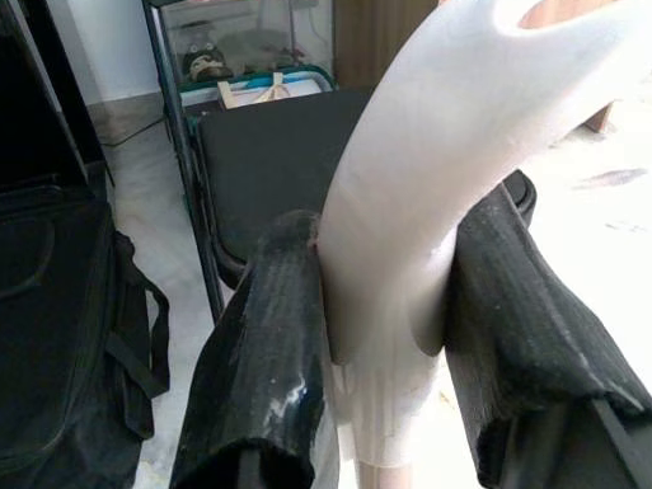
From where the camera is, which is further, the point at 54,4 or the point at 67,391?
the point at 54,4

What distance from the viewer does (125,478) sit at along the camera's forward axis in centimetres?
78.4

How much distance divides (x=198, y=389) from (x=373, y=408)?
0.042m

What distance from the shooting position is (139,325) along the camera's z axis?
85.6cm

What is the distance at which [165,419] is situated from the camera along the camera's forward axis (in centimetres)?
87.8

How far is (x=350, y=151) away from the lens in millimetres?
66

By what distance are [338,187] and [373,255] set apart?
0.010 m

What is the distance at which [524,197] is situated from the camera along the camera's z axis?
652mm

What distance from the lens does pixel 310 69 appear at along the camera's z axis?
1090 mm

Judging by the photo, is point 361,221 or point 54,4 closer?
point 361,221

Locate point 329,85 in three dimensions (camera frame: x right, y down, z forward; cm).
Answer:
(0.8, -34.3, 109.3)

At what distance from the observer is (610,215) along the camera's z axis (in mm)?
1247

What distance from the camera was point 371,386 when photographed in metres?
0.089

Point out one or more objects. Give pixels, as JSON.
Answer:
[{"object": "dustpan handle", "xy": [446, 136]}]

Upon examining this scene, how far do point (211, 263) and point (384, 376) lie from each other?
2.140ft

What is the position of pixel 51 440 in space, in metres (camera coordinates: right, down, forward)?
(-0.314, 0.224, 0.596)

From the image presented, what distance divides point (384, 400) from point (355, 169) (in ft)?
0.153
